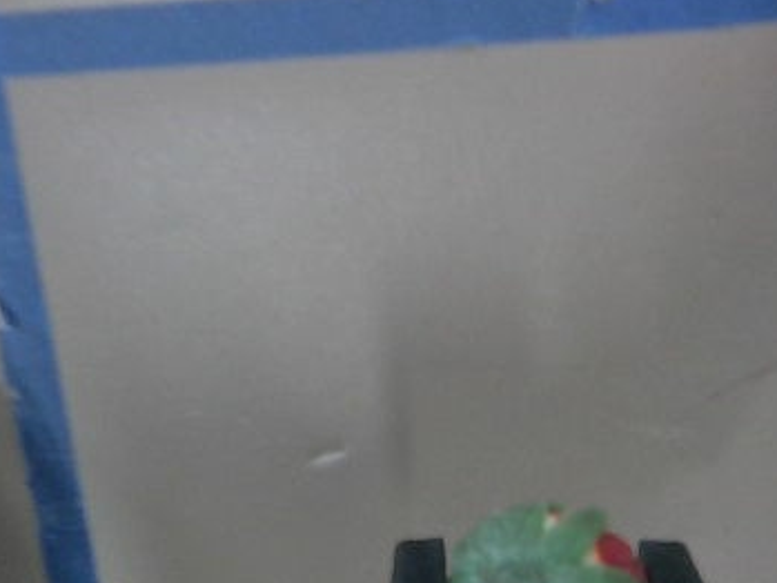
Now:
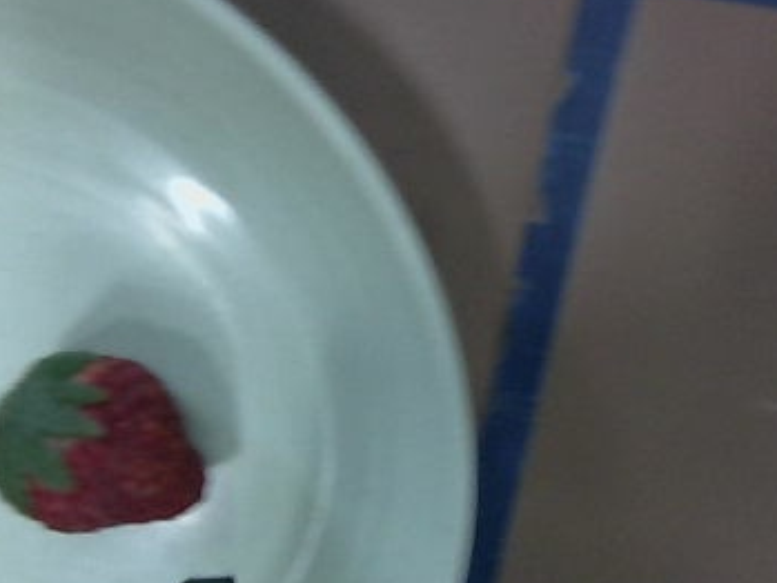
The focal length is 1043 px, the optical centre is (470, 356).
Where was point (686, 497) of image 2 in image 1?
[265, 561]
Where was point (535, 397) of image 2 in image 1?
[76, 500]
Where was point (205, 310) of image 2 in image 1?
out of view
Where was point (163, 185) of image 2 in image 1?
out of view
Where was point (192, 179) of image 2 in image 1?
out of view
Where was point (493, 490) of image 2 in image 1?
out of view
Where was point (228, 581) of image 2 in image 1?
on the gripper
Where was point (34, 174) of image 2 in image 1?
out of view
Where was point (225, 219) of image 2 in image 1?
out of view
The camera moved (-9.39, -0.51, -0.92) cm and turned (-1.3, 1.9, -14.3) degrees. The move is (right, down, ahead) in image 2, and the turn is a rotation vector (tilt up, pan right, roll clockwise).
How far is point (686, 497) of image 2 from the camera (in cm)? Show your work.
In image 1: (265, 561)
Lens distortion: small
With the camera's turn undone = (265, 561) rotated by (1.3, -1.9, 14.3) degrees = (188, 477)
Shift in x = 188 - 686 = -498 px
Pixels from centre = 188 - 470 = -282 px
Depth = (focal length * move right - pixels from centre * move ahead) / shift = (1043 * (-9.39) - (-282) * (-0.92)) / (-498) = (-9793.77 - 259.44) / (-498) = -10053.21 / (-498) = 20.2 cm
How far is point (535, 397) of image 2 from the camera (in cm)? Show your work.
In image 1: (76, 500)
Lens distortion: small
With the camera's turn undone = (76, 500) rotated by (1.3, -1.9, 14.3) degrees = (16, 371)
Shift in x = 16 - 535 = -519 px
Pixels from centre = 16 - 470 = -454 px
Depth = (focal length * move right - pixels from centre * move ahead) / shift = (1043 * (-9.39) - (-454) * (-0.92)) / (-519) = (-9793.77 - 417.68) / (-519) = -10211.45 / (-519) = 19.7 cm
